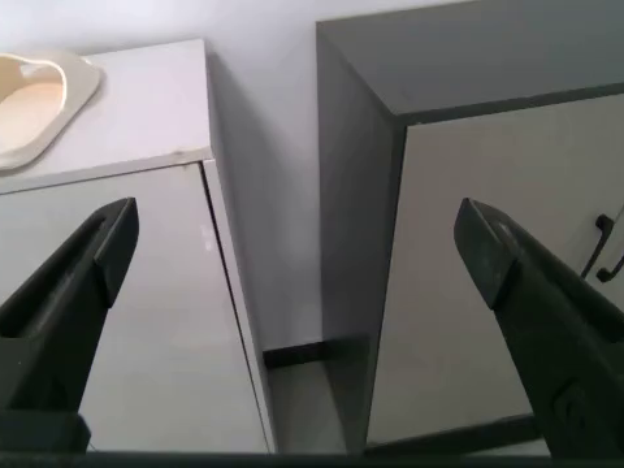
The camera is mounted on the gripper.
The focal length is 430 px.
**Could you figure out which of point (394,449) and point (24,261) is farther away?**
point (394,449)

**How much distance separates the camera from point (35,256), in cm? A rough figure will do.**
36 cm

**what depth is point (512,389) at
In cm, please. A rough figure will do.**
73 cm

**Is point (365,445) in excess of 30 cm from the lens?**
yes

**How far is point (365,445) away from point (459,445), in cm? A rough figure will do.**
18 cm

